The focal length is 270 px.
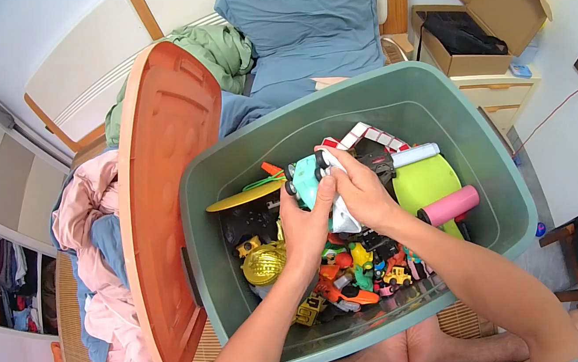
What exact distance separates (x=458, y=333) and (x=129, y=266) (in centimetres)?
62.4

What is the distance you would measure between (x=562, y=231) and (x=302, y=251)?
2.777 ft

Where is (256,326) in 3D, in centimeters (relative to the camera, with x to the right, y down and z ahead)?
(-4.5, 17.0, 28.9)

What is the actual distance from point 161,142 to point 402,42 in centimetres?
83.0

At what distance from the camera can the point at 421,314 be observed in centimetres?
28.4

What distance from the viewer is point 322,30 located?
686 mm

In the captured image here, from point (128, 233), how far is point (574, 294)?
3.459 ft

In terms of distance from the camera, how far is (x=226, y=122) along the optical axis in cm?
64.8

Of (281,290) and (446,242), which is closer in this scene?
(446,242)

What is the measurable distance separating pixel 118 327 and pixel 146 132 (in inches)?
25.87

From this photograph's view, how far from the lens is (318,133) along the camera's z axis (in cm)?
53.4

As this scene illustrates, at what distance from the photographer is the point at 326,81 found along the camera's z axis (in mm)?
672

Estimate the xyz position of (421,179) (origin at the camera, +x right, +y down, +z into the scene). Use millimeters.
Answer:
(244, -6, 458)

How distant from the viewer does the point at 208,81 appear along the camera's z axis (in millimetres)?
514

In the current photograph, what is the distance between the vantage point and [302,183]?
0.338 m

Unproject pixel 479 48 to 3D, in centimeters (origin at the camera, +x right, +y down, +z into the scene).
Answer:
(55.2, -43.1, 60.6)

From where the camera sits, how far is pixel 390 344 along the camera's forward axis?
1.479ft

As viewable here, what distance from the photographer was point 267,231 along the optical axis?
503 millimetres

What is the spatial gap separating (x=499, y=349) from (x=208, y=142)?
2.491ft
